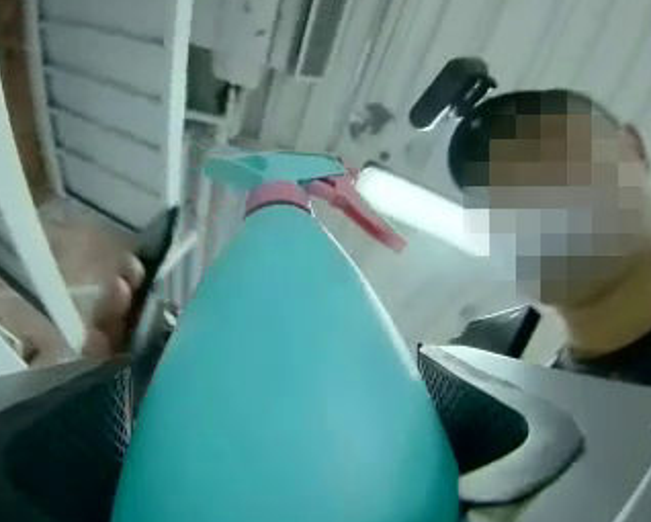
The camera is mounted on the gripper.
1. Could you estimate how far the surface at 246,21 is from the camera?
Estimated at 40.3 inches.
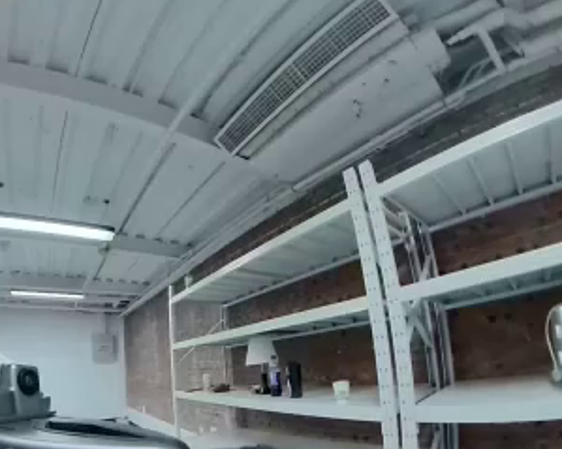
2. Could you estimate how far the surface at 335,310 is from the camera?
Estimated at 44.5 inches.
